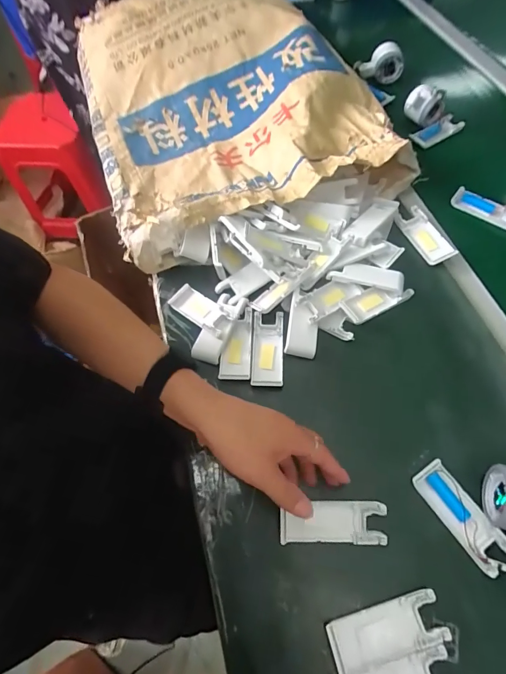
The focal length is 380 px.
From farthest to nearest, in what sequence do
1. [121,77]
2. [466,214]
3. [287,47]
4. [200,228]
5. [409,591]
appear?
[121,77]
[287,47]
[466,214]
[200,228]
[409,591]

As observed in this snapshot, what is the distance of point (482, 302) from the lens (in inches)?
20.17

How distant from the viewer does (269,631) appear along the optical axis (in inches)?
14.15

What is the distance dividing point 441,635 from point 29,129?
1738mm

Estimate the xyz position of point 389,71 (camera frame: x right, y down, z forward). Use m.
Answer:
(0.290, -0.565, 0.772)

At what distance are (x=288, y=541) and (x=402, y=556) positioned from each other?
112mm

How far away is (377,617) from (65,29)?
1493 mm

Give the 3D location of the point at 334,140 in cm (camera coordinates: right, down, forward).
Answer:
(13.2, -31.7, 59.4)

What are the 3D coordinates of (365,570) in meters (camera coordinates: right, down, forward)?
(0.110, 0.226, 0.374)

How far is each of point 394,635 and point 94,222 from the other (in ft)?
3.280

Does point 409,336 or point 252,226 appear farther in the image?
point 252,226

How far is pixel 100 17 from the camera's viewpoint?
0.858 metres

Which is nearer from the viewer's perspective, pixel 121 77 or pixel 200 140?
pixel 200 140

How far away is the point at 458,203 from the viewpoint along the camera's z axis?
0.605 meters

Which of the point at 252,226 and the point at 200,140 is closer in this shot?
the point at 252,226

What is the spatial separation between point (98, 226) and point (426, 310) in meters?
0.838

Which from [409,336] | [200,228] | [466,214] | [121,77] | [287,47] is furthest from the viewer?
[121,77]

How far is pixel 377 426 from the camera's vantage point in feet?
1.459

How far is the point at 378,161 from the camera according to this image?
0.563 meters

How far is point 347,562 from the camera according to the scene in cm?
37.9

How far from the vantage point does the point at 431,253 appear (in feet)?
1.768

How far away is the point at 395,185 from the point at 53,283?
521mm

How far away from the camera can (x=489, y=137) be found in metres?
0.703
